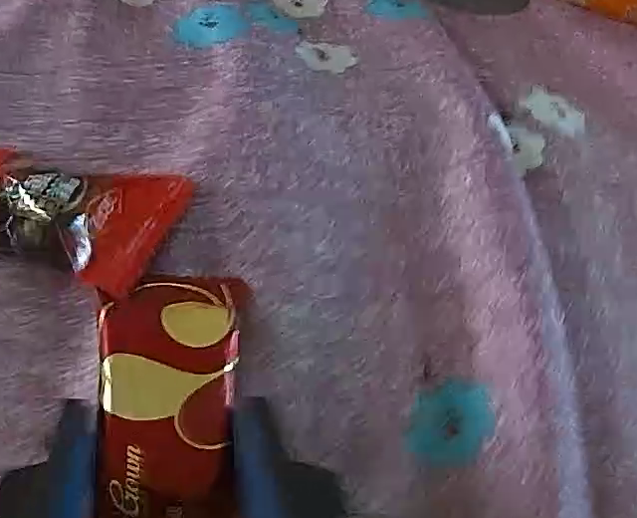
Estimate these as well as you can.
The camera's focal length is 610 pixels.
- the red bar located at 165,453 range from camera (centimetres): 10.7
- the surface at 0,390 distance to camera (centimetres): 12.0
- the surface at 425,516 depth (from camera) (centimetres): 12.3
